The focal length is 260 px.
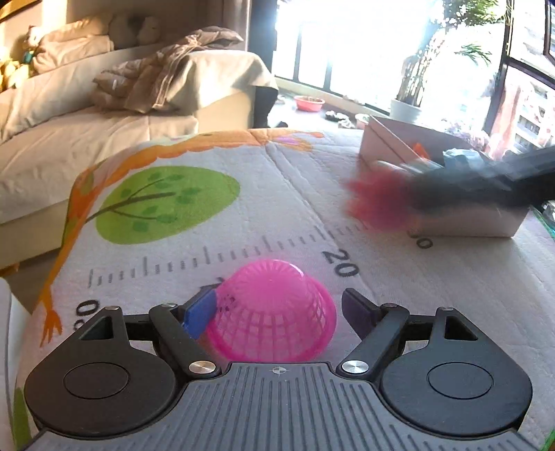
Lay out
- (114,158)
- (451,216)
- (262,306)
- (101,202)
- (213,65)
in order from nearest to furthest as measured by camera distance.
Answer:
(262,306) < (451,216) < (101,202) < (114,158) < (213,65)

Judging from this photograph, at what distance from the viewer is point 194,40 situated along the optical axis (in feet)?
2.52

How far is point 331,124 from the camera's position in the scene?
7.568 ft

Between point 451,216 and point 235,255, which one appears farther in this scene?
point 451,216

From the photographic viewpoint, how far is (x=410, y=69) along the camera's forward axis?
1.58 m

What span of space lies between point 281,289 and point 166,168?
0.24m

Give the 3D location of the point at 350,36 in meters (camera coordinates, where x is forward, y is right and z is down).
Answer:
(2.298, 0.828, -2.209)

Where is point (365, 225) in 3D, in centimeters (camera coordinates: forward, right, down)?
(24.2, 8.4, -0.4)

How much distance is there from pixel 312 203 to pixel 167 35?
1.44m

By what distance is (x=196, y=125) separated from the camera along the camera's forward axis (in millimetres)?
784

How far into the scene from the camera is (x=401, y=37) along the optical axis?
180.6 centimetres

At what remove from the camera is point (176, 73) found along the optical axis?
666 mm

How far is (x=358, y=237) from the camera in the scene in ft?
0.75

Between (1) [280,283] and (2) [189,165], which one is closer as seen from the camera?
(1) [280,283]

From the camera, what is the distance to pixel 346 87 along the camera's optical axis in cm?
268.1

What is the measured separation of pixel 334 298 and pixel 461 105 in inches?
91.95

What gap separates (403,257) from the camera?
0.21 metres

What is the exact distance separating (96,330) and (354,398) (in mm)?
84

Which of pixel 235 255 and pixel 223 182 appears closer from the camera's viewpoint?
pixel 235 255

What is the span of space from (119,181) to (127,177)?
0.042ft

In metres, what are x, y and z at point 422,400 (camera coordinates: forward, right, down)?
(0.043, 0.033, 0.039)

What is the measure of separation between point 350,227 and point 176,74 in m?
0.76

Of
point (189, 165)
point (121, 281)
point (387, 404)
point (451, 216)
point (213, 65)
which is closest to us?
point (387, 404)
